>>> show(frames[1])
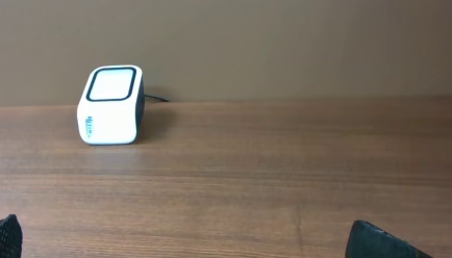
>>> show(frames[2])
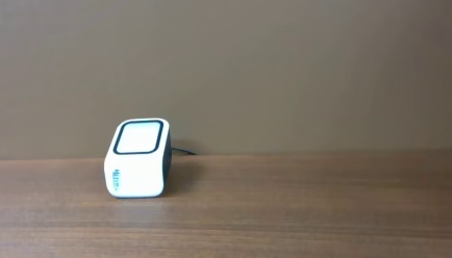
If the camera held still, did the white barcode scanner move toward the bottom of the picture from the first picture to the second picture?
yes
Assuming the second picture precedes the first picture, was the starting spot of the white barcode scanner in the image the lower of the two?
yes
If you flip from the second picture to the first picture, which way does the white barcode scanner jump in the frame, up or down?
up
